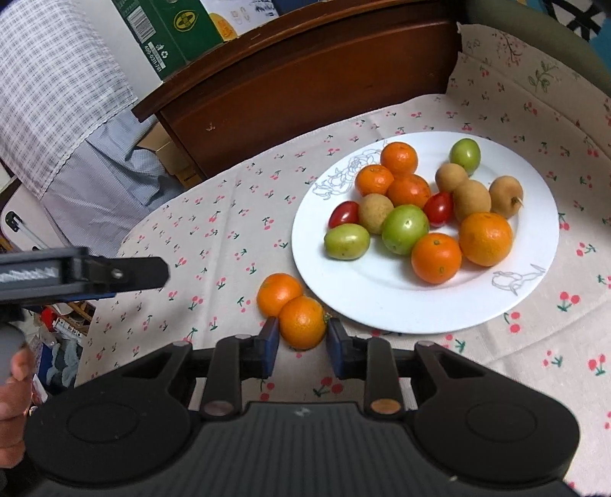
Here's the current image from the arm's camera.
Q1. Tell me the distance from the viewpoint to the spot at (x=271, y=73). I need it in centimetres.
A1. I'd say 30.9 centimetres.

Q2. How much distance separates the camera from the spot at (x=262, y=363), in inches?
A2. It's about 3.8 inches away.

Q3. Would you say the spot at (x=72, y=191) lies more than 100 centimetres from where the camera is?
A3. No.

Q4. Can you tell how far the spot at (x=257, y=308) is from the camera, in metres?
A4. It's roughly 0.212 metres from the lens.

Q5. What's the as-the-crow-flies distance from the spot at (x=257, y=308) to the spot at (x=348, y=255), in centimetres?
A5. Close to 8.0 centimetres.

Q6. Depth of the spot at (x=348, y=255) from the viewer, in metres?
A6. The camera is 0.188 metres from the spot at (x=348, y=255).

